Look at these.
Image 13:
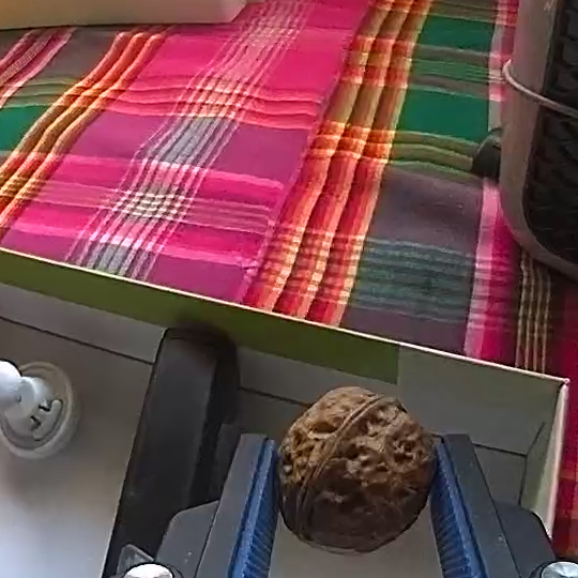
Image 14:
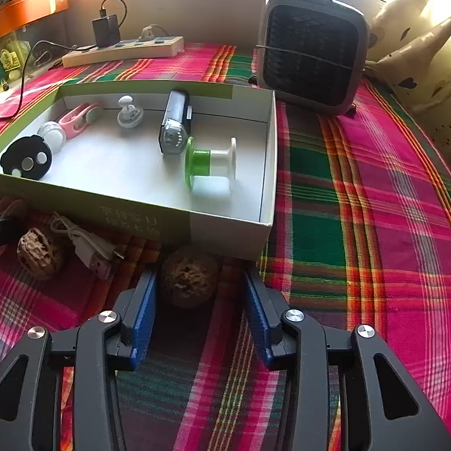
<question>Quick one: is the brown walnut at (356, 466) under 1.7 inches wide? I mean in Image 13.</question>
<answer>yep</answer>
